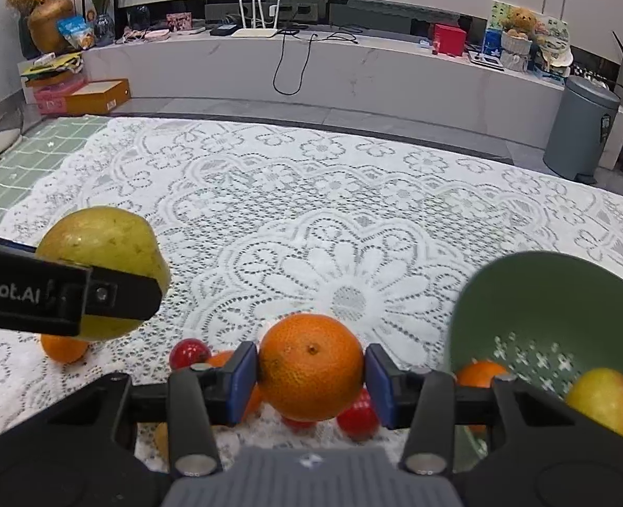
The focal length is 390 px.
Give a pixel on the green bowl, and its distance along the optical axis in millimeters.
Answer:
[580, 294], 249 millimeters

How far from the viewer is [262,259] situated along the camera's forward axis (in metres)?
0.357

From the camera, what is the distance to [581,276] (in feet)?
0.801

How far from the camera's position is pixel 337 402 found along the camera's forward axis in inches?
5.48

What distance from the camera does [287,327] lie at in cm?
15.1

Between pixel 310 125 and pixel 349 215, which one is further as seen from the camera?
pixel 310 125

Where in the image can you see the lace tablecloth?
(318, 220)

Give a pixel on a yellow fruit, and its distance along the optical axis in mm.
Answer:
(603, 401), 185 mm

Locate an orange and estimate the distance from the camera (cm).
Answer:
[64, 349], 24.2 cm

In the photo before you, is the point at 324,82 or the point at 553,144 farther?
the point at 324,82

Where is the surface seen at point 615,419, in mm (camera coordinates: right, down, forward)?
(191, 103, 175)

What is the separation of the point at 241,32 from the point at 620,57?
190.2 cm

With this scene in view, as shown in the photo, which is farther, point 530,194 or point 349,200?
point 530,194

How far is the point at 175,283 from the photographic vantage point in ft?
1.083

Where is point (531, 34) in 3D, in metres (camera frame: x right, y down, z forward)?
(1.004, -1.004, 1.381)

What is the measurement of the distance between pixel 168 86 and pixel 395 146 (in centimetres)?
165.9

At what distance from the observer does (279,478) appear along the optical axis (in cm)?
5.0

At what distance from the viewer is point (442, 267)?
35.5 centimetres

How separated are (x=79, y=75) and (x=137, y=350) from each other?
2193 millimetres

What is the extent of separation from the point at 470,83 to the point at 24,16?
8.674ft

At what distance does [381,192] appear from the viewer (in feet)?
1.461
